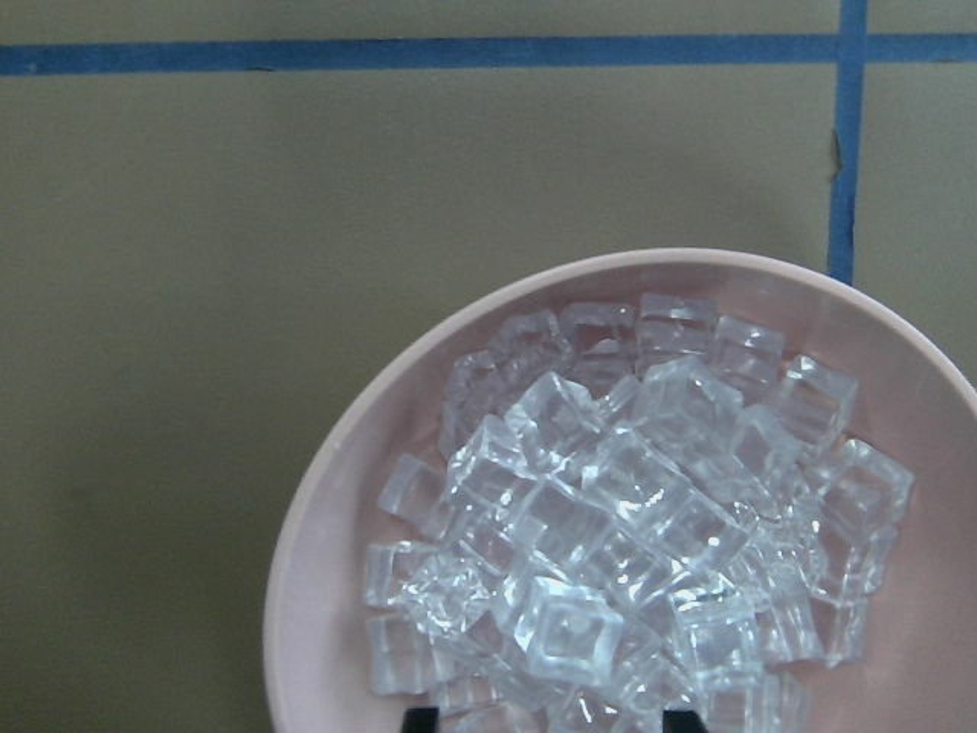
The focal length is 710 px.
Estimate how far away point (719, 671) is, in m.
0.217
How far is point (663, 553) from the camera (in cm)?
21.3
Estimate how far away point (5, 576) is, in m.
0.268
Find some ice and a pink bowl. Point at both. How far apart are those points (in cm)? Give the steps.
Ice: at (744, 350), depth: about 21.2 cm
Pink bowl: at (913, 678), depth: about 22.5 cm
Difference in the image plane: about 12.1 cm
Depth difference = 22.5 - 21.2 = 1.3 cm
Distance = sqrt(difference in the image plane^2 + depth difference^2) = sqrt(12.1^2 + 1.3^2) = 12.2 cm
